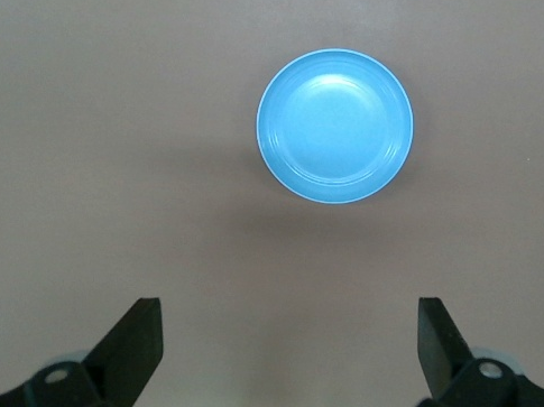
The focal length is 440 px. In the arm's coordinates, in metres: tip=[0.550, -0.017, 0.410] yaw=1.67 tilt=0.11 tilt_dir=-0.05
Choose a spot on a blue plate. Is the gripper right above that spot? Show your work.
Blue plate: pixel (333, 126)
Where the gripper would land: (315, 128)
Gap right in the picture ≈ 0.023 m
Gap up in the picture ≈ 0.002 m
Picture right, in the arm's axes = (cos(yaw), sin(yaw)) = (cos(1.67), sin(1.67)) = (-0.099, 0.995)
Picture up, in the arm's axes = (-sin(yaw), cos(yaw)) = (-0.995, -0.099)
Move = gap right × picture right + gap up × picture up = 0.023 × (-0.099, 0.995) + 0.002 × (-0.995, -0.099) = (-0.004, 0.023) m
New position = tip + move = (0.550, -0.017) + (-0.004, 0.023) = (0.546, 0.006) m
Distance to move = √((-0.004)² + 0.023²) = 0.023 m
Lined up (within 0.02 m)? 0.023 ≥ 0.02, so no
